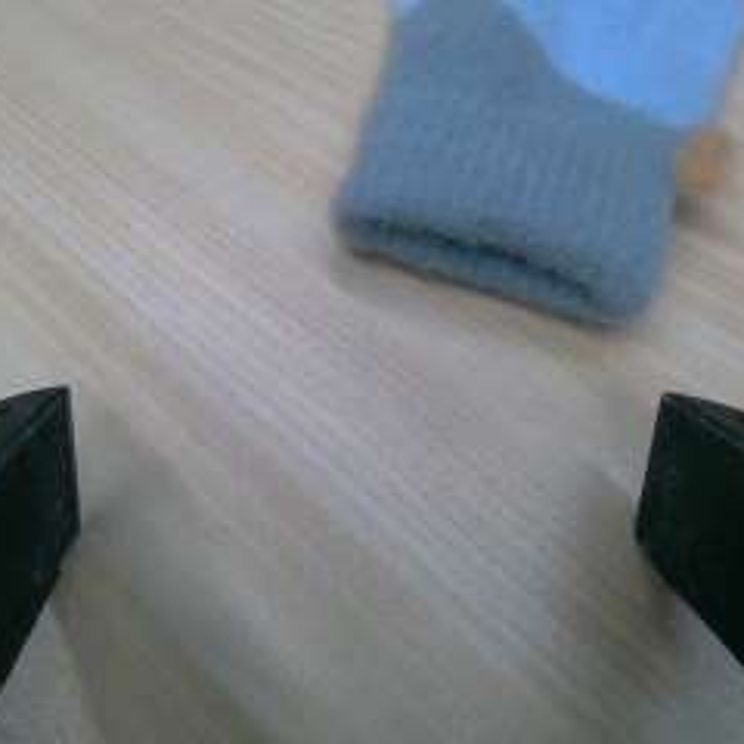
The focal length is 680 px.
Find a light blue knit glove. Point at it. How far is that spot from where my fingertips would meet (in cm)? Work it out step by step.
Where the fingertips would meet: at (343, 410), depth ≈ 11.2 cm
Light blue knit glove: at (544, 94), depth ≈ 12.9 cm
Forward = object depth − fingertip depth = 12.9 − 11.2 = 1.7 cm
Right of the fingertips ≈ 4.0 cm
Down from the fingertips ≈ -6.0 cm
Total distance = √(forward² + right² + down²) = √(1.7² + 4.0² + (-6.0)²) = 7.4 cm
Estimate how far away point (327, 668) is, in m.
0.09
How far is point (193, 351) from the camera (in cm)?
11.6
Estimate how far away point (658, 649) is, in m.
0.09
